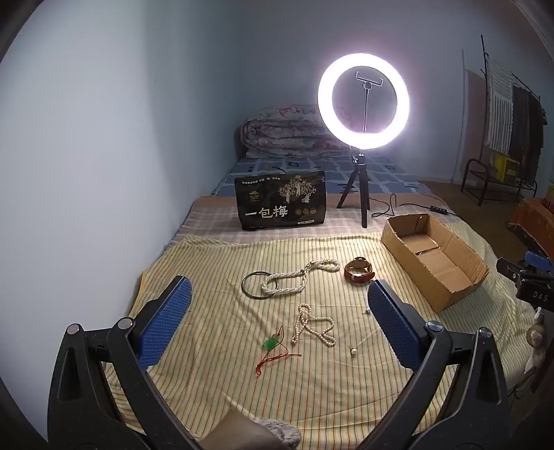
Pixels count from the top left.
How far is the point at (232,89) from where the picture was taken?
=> Around 110.5 centimeters.
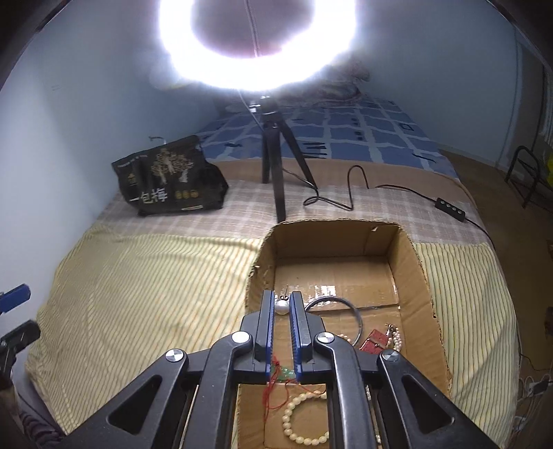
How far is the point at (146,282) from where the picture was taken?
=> Around 29.5 centimeters.
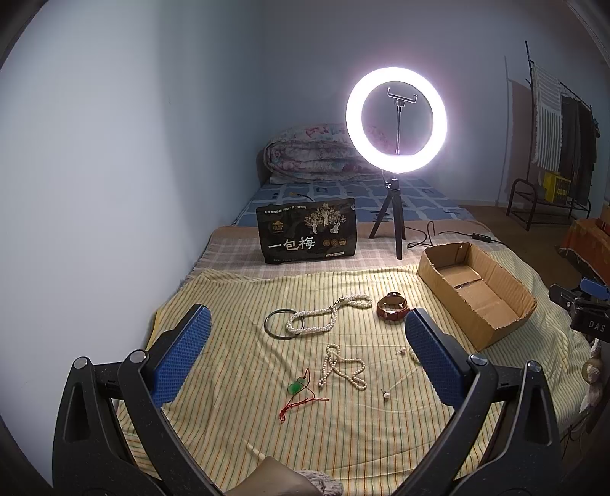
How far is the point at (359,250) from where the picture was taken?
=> Around 61.7 centimeters.
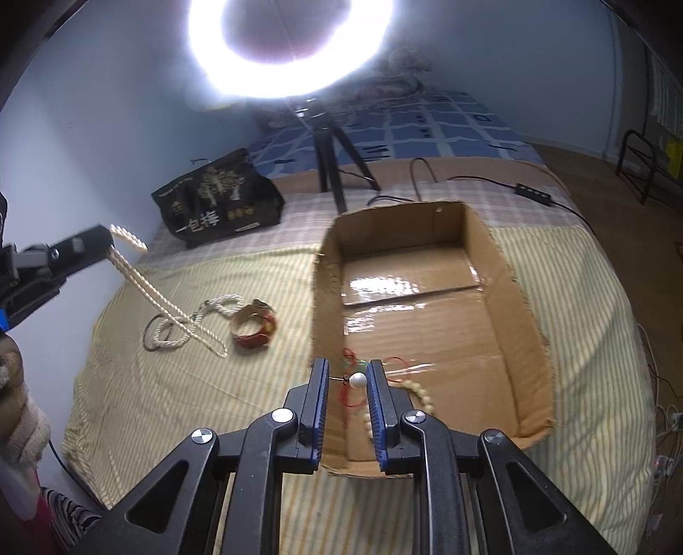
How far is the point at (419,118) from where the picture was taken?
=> Around 71.5 centimeters.
